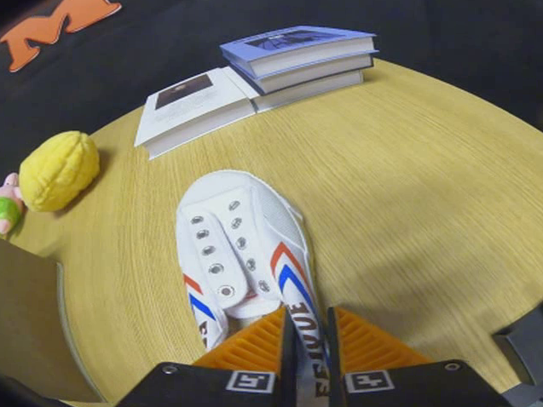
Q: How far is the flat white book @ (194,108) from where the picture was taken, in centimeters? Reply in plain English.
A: Looking through the camera, the flat white book @ (194,108) is about 37.0 cm away.
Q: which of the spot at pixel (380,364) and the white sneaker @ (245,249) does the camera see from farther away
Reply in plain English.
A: Comparing the spot at pixel (380,364) with the white sneaker @ (245,249), the object at greater depth is the white sneaker @ (245,249).
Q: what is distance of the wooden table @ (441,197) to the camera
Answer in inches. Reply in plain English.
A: Looking through the camera, the wooden table @ (441,197) is about 7.2 in away.
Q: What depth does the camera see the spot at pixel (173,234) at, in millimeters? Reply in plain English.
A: The distance between the lens and the spot at pixel (173,234) is 252 mm.
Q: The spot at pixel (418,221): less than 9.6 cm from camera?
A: no
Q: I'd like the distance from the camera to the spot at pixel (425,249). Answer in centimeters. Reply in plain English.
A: The spot at pixel (425,249) sits 16.3 cm from the camera.
